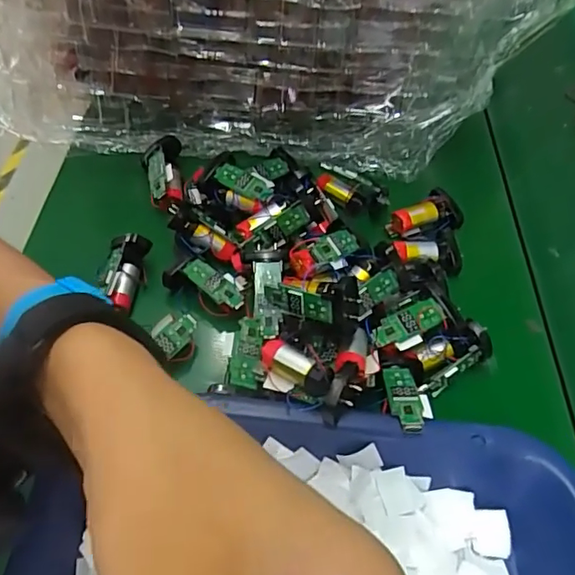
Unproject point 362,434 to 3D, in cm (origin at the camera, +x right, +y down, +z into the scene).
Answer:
(3.6, 7.0, 26.1)

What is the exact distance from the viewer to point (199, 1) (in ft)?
0.90

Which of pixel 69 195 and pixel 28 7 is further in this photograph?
pixel 69 195

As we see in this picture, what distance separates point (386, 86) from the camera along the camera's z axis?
0.33 metres

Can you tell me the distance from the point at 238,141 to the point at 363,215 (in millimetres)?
112

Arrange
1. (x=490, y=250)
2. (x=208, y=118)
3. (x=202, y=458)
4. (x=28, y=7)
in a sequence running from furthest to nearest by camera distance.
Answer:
(x=490, y=250) → (x=208, y=118) → (x=28, y=7) → (x=202, y=458)

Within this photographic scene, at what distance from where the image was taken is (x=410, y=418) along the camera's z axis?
10.21 inches

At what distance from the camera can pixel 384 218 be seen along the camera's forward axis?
1.216ft

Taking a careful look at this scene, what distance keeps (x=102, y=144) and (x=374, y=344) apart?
253 millimetres

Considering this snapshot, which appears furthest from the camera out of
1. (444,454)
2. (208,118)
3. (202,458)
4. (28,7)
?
(208,118)

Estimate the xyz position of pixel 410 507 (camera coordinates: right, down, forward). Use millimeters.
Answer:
(58, 103, 260)

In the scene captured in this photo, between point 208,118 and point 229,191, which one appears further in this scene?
point 208,118

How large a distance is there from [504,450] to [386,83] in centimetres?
22.5

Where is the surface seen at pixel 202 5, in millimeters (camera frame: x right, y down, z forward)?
(-48, -159, 277)

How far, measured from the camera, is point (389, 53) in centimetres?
30.7

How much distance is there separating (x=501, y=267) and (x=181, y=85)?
441 millimetres

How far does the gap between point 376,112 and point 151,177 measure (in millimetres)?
162

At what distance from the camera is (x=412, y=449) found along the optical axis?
26.4 cm

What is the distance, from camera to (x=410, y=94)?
0.34m

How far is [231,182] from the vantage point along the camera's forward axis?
0.33m

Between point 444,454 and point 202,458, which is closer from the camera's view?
point 202,458

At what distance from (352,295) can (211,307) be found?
0.305 feet

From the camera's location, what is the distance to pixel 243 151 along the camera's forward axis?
39.9cm
